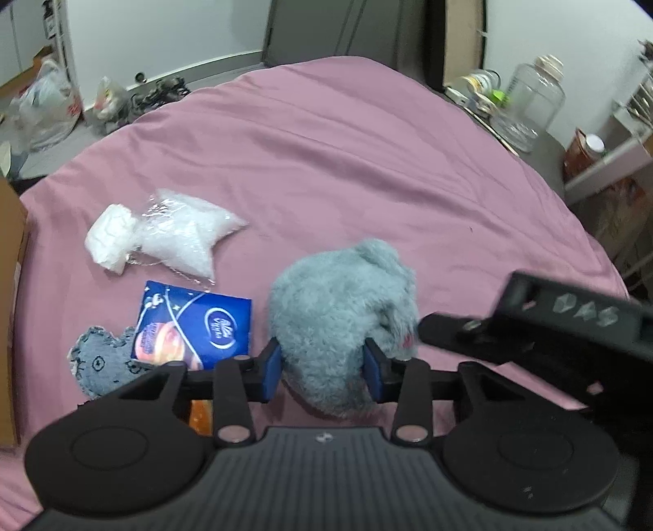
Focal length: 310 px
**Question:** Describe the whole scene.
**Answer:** A two-jawed black gripper reaches over a surface covered with a pink cloth. Fuzzy grey-blue items, a blue packet and a clear bag of white material lie on the cloth. Around the edges there are containers, plastic bags and other clutter.

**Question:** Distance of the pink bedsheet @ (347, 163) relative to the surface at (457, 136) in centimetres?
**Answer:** approx. 19.0 cm

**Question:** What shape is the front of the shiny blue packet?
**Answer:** Roughly rectangular

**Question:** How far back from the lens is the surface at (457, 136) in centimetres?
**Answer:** approx. 34.4 cm

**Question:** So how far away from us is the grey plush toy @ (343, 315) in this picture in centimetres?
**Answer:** approx. 13.3 cm

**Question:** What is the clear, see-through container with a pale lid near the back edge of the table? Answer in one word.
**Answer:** Jar

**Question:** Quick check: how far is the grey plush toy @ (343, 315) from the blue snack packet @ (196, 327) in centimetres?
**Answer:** approx. 8.1 cm

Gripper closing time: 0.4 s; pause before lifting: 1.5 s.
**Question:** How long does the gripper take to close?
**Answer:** The gripper takes 0.4 s to close.

